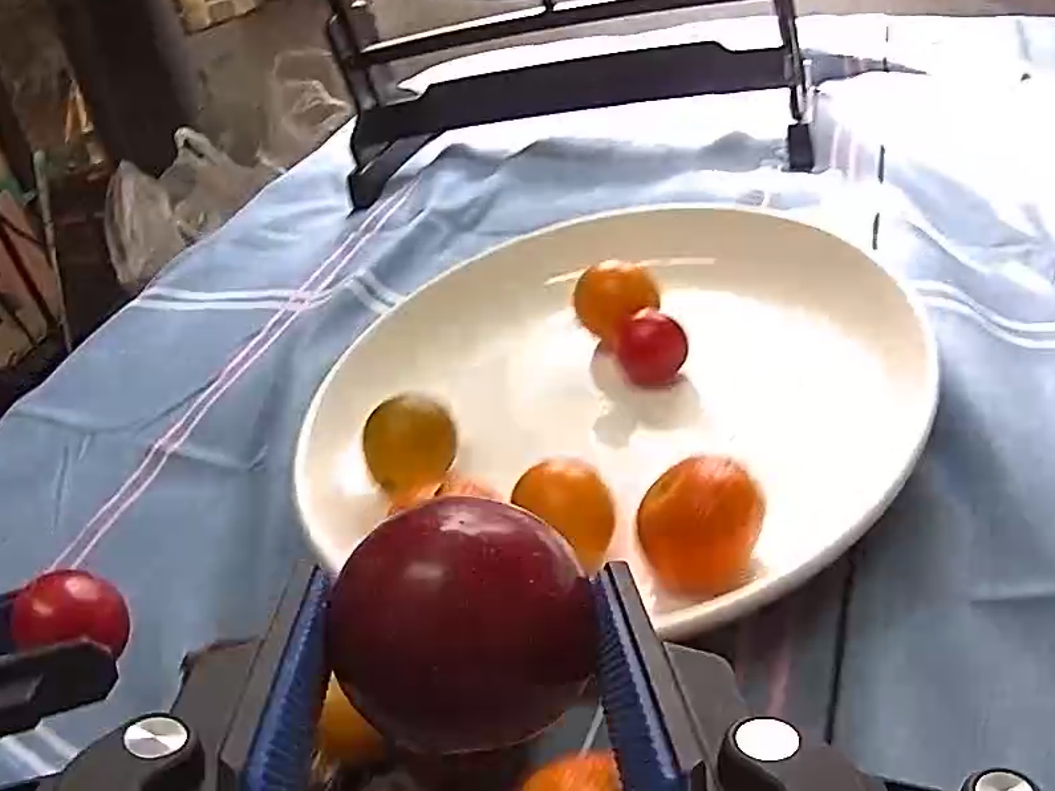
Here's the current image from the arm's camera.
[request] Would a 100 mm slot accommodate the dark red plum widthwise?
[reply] yes
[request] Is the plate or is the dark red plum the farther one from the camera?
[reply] the plate
